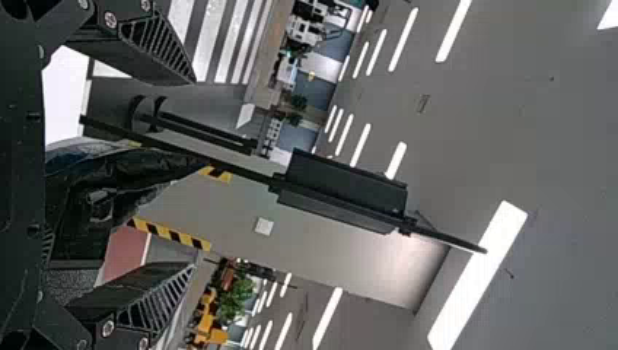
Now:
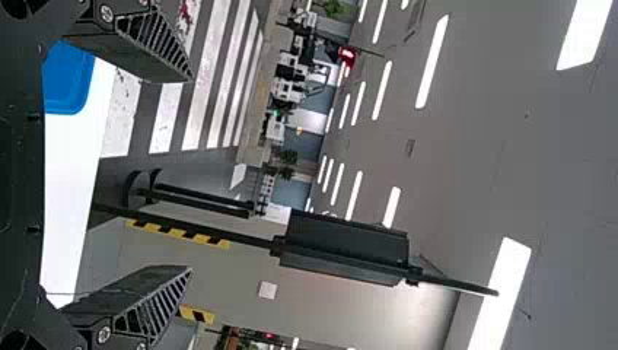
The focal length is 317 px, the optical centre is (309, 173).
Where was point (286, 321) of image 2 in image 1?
[281, 259]
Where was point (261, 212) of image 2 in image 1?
[266, 155]
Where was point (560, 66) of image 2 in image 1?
[603, 25]
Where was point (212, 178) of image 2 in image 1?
[218, 114]
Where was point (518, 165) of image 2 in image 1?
[531, 130]
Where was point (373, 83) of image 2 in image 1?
[395, 32]
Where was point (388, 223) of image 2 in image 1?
[390, 176]
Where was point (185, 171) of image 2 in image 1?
[191, 103]
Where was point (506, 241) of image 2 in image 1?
[504, 204]
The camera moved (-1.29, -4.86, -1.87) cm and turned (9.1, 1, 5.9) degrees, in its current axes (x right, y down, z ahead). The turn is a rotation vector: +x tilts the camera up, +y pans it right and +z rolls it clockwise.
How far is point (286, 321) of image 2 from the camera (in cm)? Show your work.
Same point in image 1: (281, 259)
Lens distortion: small
Corrected for the turn = (281, 259) rotated by (-9.1, -1, -5.9) degrees = (286, 319)
Parallax in y = 319 − 321 = -2 px, too small to triangulate
Depth ≈ 237.7 cm
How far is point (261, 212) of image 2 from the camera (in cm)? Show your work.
Same point in image 1: (266, 155)
Lens distortion: small
Corrected for the turn = (266, 155) rotated by (-9.1, -1, -5.9) degrees = (261, 210)
Parallax in y = 210 − 212 = -2 px, too small to triangulate
Depth ≈ 958.7 cm
